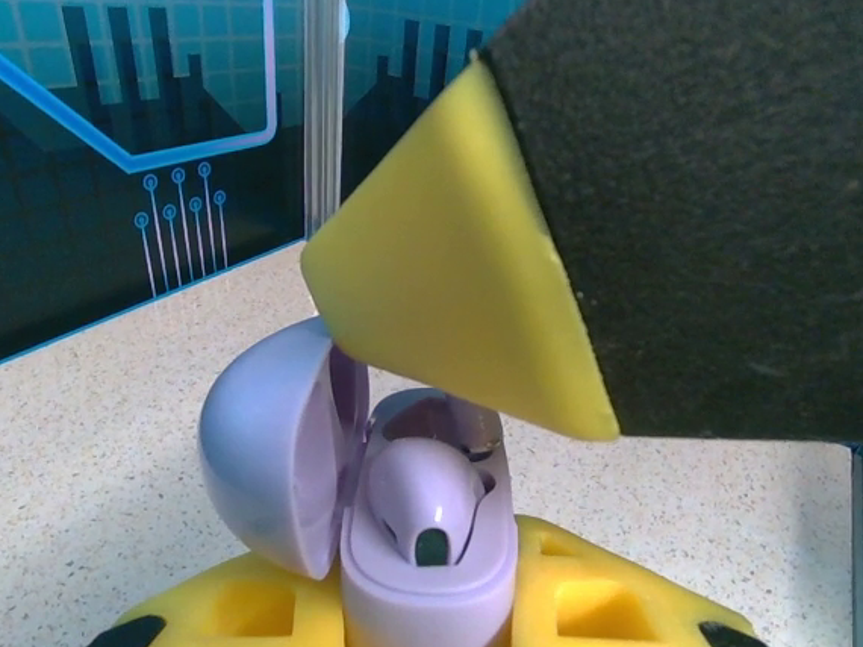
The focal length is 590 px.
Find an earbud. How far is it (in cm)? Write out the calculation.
Location: (426, 490)
Edges: (401, 553), (440, 443)
Span in pixels = sqrt((440 - 401)^2 + (553 - 443)^2) = 117 px
Real span ≈ 1.2 cm
Depth = focal length * real span / span in pixels = 590 * 1.2 / 117 = 6.1 cm
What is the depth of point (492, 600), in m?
0.059
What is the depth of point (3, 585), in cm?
36.5
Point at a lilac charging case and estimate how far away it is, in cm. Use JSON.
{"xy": [291, 446], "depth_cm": 5.9}
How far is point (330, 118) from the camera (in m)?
0.803
